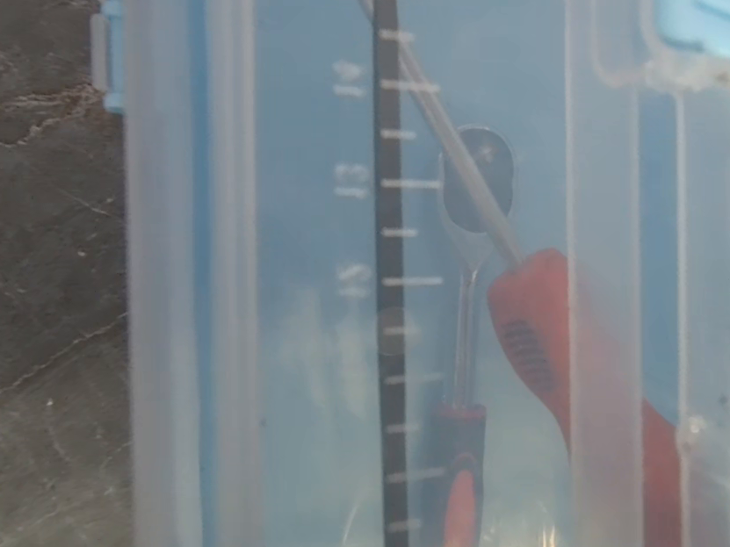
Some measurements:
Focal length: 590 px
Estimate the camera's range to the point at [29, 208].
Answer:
About 179 mm
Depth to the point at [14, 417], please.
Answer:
About 179 mm
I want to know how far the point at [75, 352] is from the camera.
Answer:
About 181 mm
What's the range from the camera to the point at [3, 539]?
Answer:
About 178 mm
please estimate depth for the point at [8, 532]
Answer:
About 178 mm
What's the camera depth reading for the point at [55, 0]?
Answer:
About 180 mm
